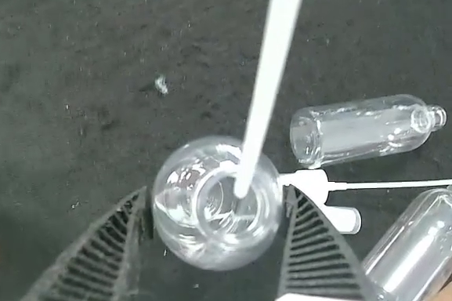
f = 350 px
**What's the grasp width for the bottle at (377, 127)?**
1.6 inches

